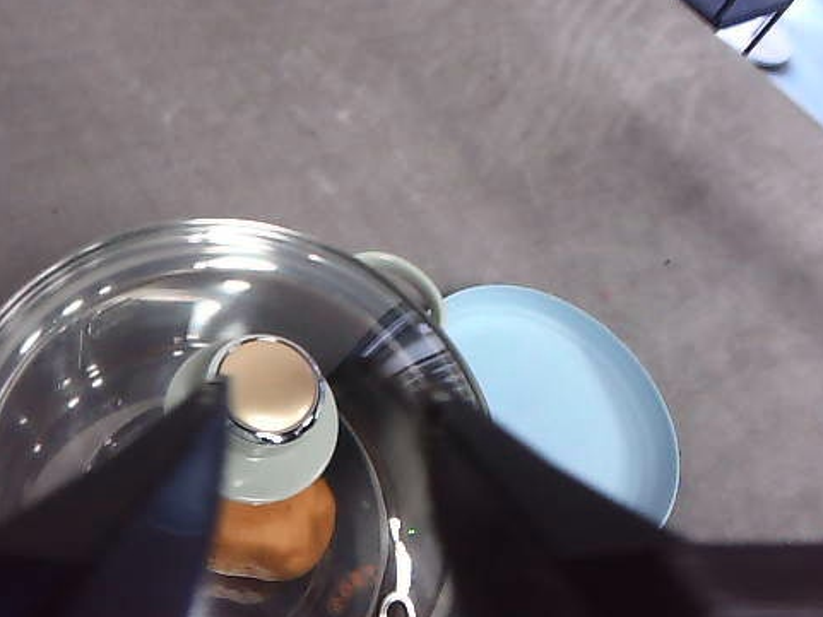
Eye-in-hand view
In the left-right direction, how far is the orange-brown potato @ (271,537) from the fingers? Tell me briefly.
Something like 0.9 in to the left.
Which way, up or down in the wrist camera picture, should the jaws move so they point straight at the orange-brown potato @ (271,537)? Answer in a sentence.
The gripper should go down.
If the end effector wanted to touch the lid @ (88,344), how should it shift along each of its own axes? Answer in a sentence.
In the gripper frame, the offset from the fingertips to the lid @ (88,344) is 4.3 in to the left, 3.8 in down and 8.0 in forward.
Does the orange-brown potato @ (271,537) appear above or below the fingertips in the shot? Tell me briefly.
The orange-brown potato @ (271,537) appears below the fingertips in the shot.
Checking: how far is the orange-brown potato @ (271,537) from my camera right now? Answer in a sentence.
The orange-brown potato @ (271,537) sits about 13.2 in away.
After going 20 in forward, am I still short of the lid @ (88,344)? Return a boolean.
False
